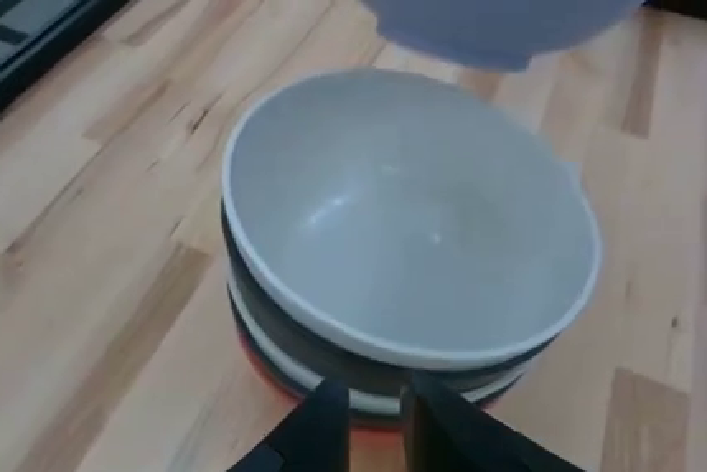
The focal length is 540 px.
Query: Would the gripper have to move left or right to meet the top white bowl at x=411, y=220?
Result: right
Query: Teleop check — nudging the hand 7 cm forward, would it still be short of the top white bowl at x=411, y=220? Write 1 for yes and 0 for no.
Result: 1
